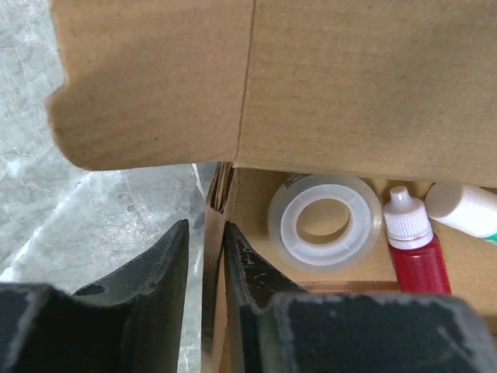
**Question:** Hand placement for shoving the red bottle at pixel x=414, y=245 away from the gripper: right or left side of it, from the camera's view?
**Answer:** Left.

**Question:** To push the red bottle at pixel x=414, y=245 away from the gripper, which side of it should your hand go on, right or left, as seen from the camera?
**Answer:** Left.

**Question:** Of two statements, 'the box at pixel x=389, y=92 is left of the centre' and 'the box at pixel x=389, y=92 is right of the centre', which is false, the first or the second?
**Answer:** The first.

